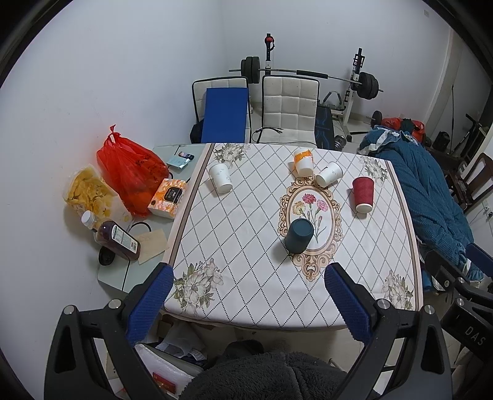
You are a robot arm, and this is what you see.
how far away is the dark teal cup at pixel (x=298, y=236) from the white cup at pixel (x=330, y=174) roughly 29.5 centimetres
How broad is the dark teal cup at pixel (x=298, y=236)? roughly 6.4 centimetres
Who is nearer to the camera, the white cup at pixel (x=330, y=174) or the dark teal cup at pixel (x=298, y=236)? the dark teal cup
